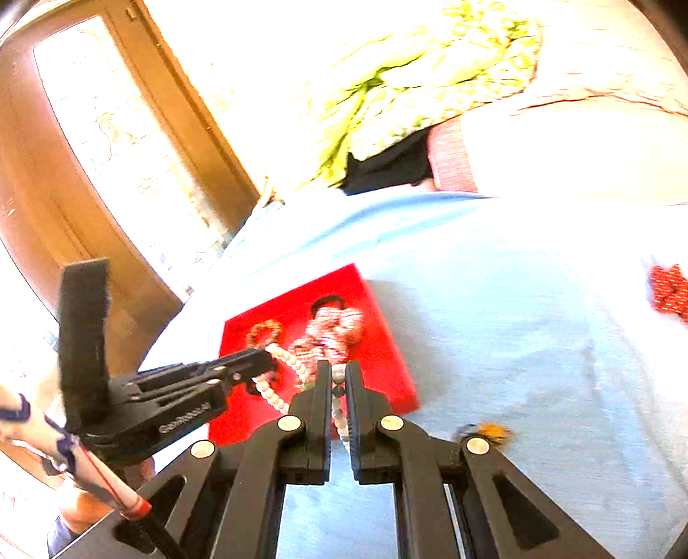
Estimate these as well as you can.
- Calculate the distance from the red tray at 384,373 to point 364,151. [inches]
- 21.4 in
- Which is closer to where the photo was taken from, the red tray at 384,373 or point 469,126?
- the red tray at 384,373
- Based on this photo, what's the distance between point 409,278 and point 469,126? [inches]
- 14.2 in
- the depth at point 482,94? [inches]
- 16.3 in
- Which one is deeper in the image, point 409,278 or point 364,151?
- point 364,151
